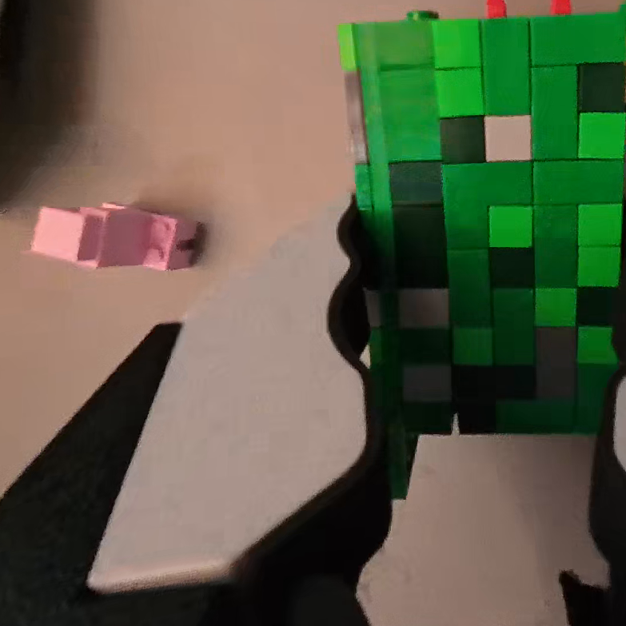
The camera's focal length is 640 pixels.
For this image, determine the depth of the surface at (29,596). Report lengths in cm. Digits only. 7.2
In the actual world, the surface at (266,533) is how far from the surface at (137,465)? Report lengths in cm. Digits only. 1.8
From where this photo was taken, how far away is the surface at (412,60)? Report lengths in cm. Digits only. 10.4
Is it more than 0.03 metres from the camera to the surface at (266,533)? Yes
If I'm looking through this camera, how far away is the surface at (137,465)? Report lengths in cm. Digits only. 8.1
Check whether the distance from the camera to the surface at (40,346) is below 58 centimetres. Yes
